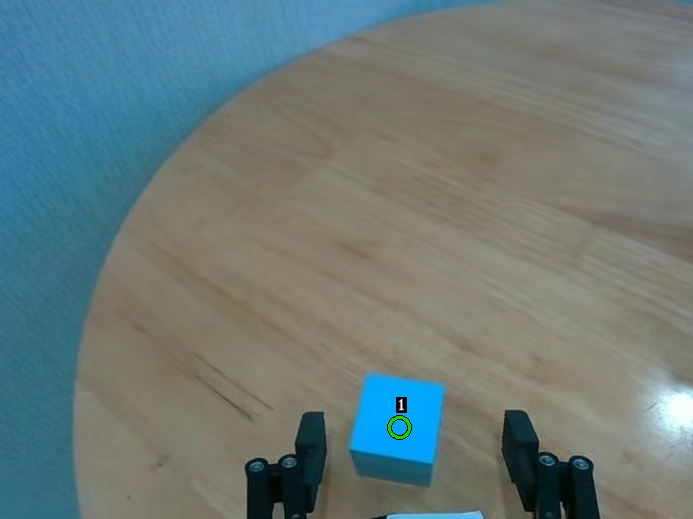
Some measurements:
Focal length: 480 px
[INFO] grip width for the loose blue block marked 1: 0.030 m
